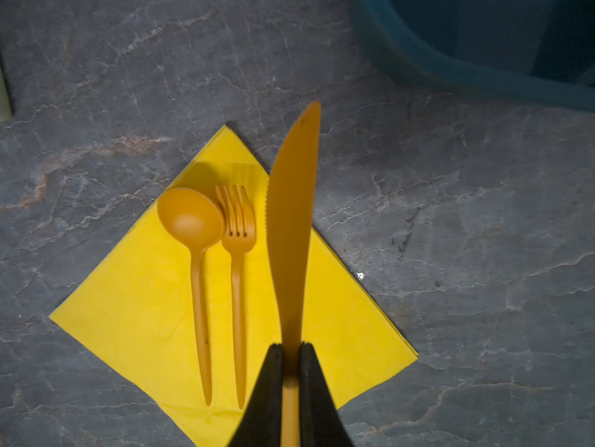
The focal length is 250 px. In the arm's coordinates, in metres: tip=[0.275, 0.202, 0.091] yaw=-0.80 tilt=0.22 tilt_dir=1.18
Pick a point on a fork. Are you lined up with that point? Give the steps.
Fork: pixel (237, 231)
Where the gripper would land: (296, 261)
Offset right in the picture ~ -0.038 m
Offset up in the picture ~ 0.021 m
Picture right, in the arm's axes = (cos(yaw), sin(yaw)) = (cos(-0.80), sin(-0.80)) = (0.697, -0.717)
Picture up, in the arm's axes = (-sin(yaw), cos(yaw)) = (0.717, 0.697)
Move = offset right * picture right + offset up * picture up = -0.038 * (0.697, -0.717) + 0.021 * (0.717, 0.697) = (-0.011, 0.042) m
Target = tip + move = (0.275, 0.202) + (-0.011, 0.042) = (0.264, 0.244) m
Length of the move = sqrt((-0.011)**2 + 0.042**2) = 0.043 m
Lined up (within 0.02 m)? 0.043 >= 0.02, so no
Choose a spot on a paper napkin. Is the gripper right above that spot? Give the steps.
Paper napkin: pixel (145, 309)
Where the gripper would land: (296, 261)
Offset right in the picture ~ -0.115 m
Offset up in the picture ~ -0.041 m
Picture right, in the arm's axes = (cos(yaw), sin(yaw)) = (cos(-0.80), sin(-0.80)) = (0.697, -0.717)
Picture up, in the arm's axes = (-sin(yaw), cos(yaw)) = (0.717, 0.697)
Move = offset right * picture right + offset up * picture up = -0.115 * (0.697, -0.717) + (-0.041) * (0.717, 0.697) = (-0.110, 0.054) m
Target = tip + move = (0.275, 0.202) + (-0.110, 0.054) = (0.165, 0.256) m
Length of the move = sqrt((-0.110)**2 + 0.054**2) = 0.123 m
Lined up (within 0.02 m)? 0.123 >= 0.02, so no
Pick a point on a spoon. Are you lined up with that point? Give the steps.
Spoon: pixel (190, 220)
Where the gripper would land: (296, 261)
Offset right in the picture ~ -0.065 m
Offset up in the picture ~ 0.029 m
Picture right, in the arm's axes = (cos(yaw), sin(yaw)) = (cos(-0.80), sin(-0.80)) = (0.697, -0.717)
Picture up, in the arm's axes = (-sin(yaw), cos(yaw)) = (0.717, 0.697)
Move = offset right * picture right + offset up * picture up = -0.065 * (0.697, -0.717) + 0.029 * (0.717, 0.697) = (-0.025, 0.067) m
Target = tip + move = (0.275, 0.202) + (-0.025, 0.067) = (0.250, 0.269) m
Length of the move = sqrt((-0.025)**2 + 0.067**2) = 0.072 m
Lined up (within 0.02 m)? 0.072 >= 0.02, so no
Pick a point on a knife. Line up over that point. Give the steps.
Knife: pixel (290, 231)
Where the gripper would land: (296, 261)
Offset right in the picture ~ 0.002 m
Offset up in the picture ~ 0.050 m
Picture right, in the arm's axes = (cos(yaw), sin(yaw)) = (cos(-0.80), sin(-0.80)) = (0.697, -0.717)
Picture up, in the arm's axes = (-sin(yaw), cos(yaw)) = (0.717, 0.697)
Move = offset right * picture right + offset up * picture up = 0.002 * (0.697, -0.717) + 0.050 * (0.717, 0.697) = (0.037, 0.033) m
Target = tip + move = (0.275, 0.202) + (0.037, 0.033) = (0.312, 0.235) m
Length of the move = sqrt(0.037**2 + 0.033**2) = 0.050 m
Already lined up (within 0.02 m)? 0.050 >= 0.02, so no
